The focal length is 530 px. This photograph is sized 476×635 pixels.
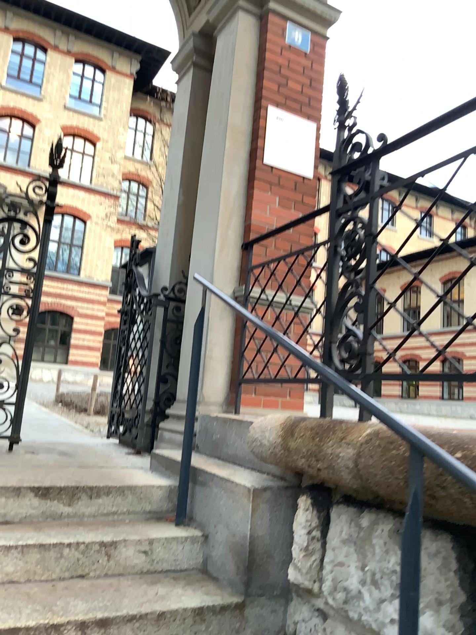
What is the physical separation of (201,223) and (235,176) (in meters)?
0.39

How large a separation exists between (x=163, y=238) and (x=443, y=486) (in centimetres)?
322

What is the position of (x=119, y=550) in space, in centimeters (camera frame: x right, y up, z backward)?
(-46, -92, -203)

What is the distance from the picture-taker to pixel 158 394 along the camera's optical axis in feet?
12.2

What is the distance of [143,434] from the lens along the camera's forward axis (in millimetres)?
3570

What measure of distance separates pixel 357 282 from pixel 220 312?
4.40 feet

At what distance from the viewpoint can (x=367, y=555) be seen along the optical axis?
61.0 inches

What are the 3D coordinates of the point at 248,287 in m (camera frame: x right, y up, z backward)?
(0.07, 0.14, -3.20)

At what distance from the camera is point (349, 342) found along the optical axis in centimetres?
202

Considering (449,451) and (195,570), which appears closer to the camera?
(449,451)

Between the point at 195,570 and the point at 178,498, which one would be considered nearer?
the point at 195,570

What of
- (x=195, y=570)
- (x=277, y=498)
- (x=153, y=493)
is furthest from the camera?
(x=153, y=493)

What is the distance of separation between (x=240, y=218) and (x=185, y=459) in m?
1.58

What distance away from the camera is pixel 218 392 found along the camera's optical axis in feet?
10.6

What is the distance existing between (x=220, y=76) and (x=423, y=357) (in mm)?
2897

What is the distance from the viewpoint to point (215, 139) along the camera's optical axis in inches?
144

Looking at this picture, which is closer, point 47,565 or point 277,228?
point 47,565

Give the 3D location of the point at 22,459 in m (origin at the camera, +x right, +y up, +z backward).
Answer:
(-1.11, -0.76, -2.71)

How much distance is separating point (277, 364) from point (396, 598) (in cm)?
171

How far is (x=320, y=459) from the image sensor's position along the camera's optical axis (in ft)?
5.48

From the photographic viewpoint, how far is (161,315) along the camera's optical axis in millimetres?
3850

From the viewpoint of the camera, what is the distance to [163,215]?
423 cm

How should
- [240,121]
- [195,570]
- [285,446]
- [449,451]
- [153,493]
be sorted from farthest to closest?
1. [240,121]
2. [153,493]
3. [195,570]
4. [285,446]
5. [449,451]
